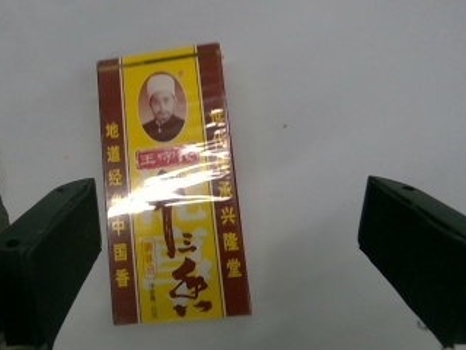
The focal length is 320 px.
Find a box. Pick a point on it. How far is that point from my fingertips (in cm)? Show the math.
Where the fingertips would meet: pixel (225, 193), depth ≈ 11.2 cm
Box: pixel (174, 225), depth ≈ 13.6 cm
Ahead = object depth - fingertip depth = 13.6 - 11.2 = 2.4 cm
Right of the fingertips ≈ -2.0 cm
Down from the fingertips ≈ 1.5 cm
Straight-line distance = sqrt(ahead^2 + right^2 + down^2) = sqrt(2.4^2 + (-2.0)^2 + 1.5^2) = 3.5 cm
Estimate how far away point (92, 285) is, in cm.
16.0
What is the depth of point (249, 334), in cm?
15.2
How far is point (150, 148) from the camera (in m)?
0.14
